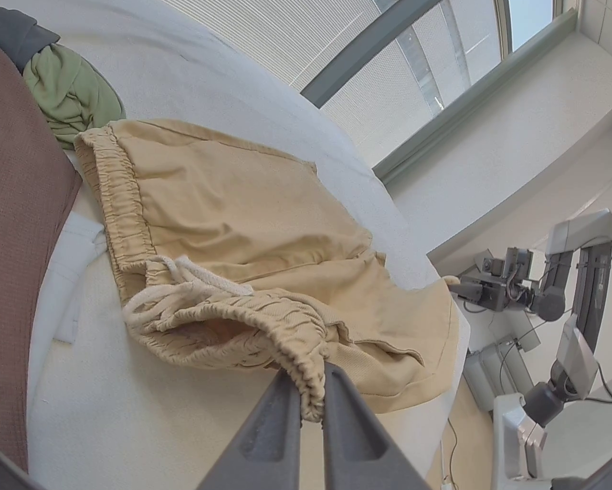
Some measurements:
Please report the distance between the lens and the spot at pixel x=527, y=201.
1.904m.
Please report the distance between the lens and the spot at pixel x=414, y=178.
2.019m.
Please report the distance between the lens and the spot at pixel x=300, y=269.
0.280m.
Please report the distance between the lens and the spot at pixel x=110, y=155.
0.149m.
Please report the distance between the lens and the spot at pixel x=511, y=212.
2.009m.
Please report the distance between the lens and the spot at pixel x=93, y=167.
0.154m.
